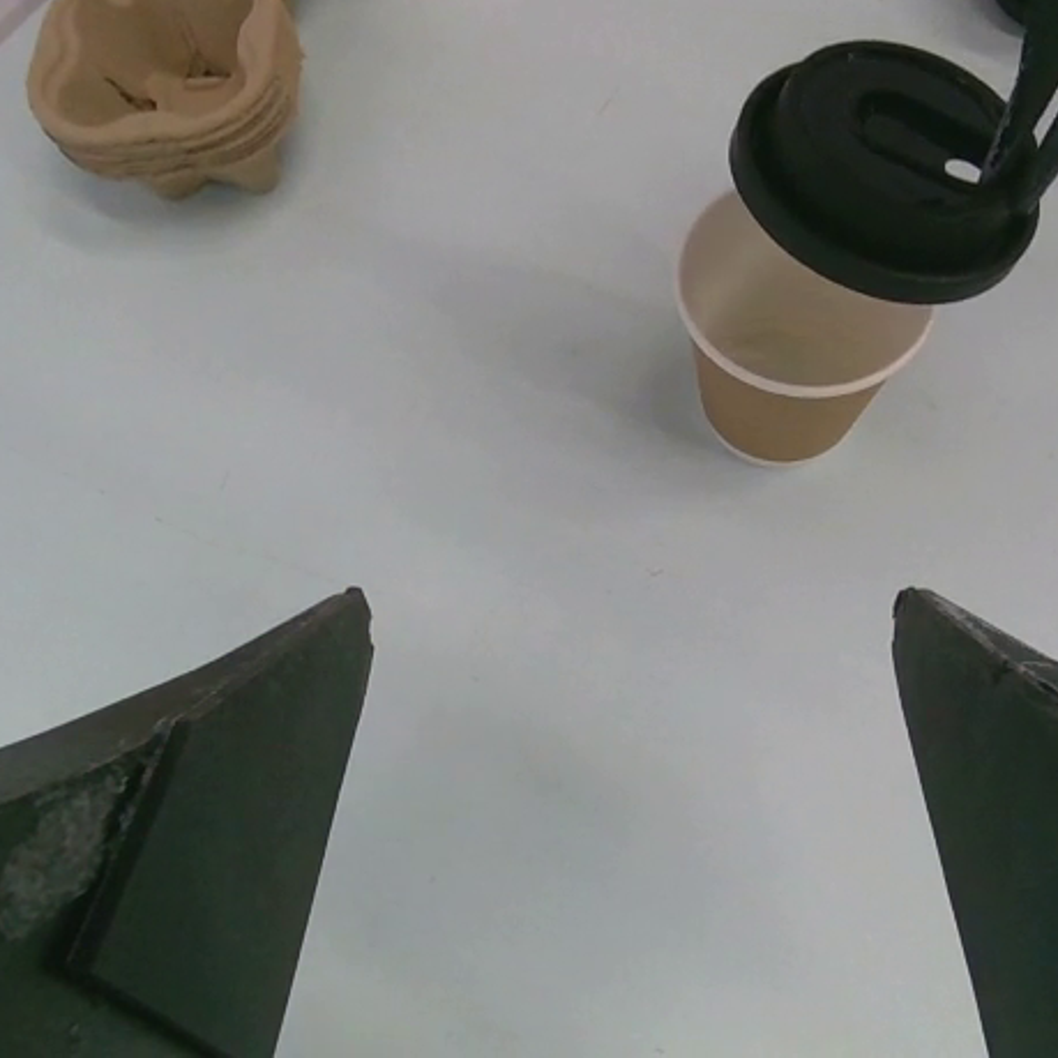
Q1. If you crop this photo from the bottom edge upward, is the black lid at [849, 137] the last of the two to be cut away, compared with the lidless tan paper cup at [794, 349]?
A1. yes

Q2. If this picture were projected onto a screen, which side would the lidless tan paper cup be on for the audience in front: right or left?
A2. right

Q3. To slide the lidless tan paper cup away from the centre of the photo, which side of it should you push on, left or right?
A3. left

